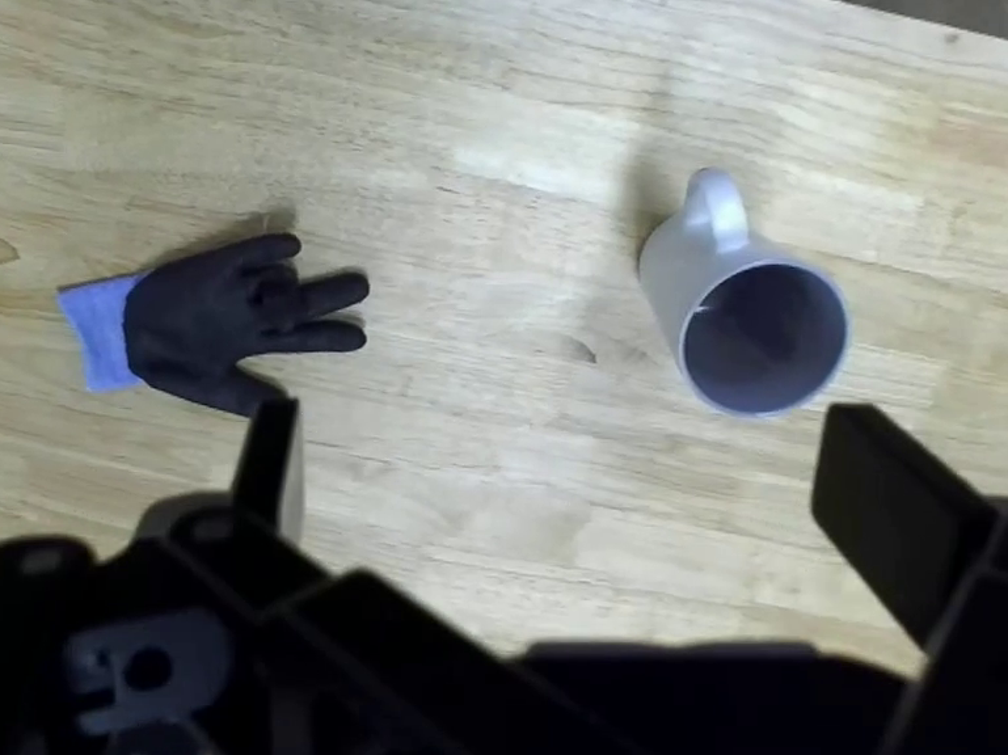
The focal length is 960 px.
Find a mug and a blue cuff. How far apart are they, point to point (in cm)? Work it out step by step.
Mug: at (750, 308), depth ≈ 57.0 cm
Blue cuff: at (92, 302), depth ≈ 60.6 cm
Offset in the image plane ≈ 40.1 cm
Depth offset = 60.6 - 57.0 = 3.6 cm
Total distance = √(offset in the image plane² + depth offset²) = √(40.1² + 3.6²) = 40.3 cm
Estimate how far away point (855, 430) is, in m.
0.147
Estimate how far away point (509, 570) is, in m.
0.681
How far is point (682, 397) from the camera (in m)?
0.627
